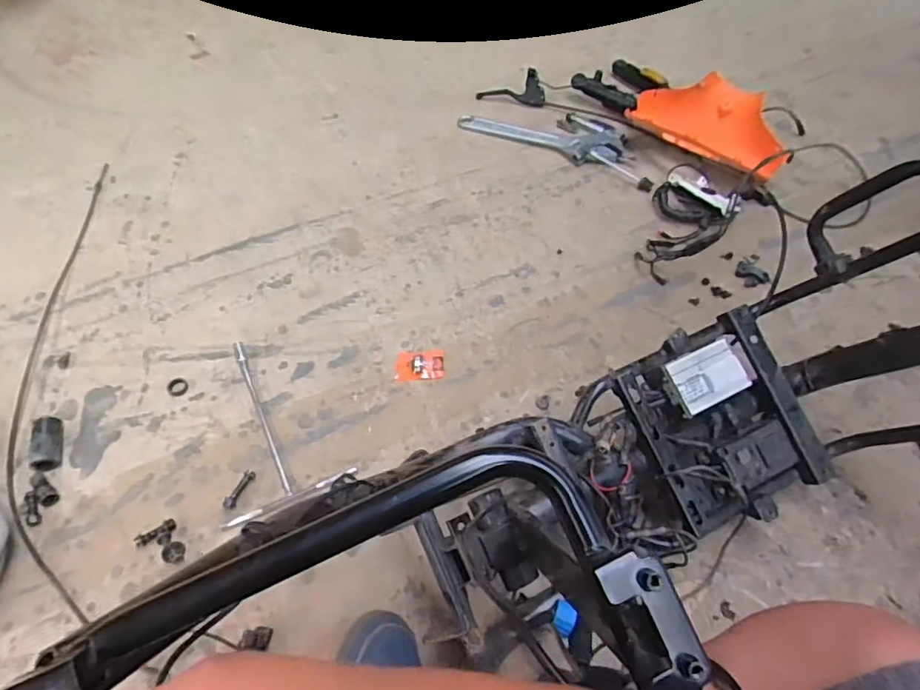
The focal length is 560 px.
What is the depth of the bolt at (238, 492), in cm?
75.6
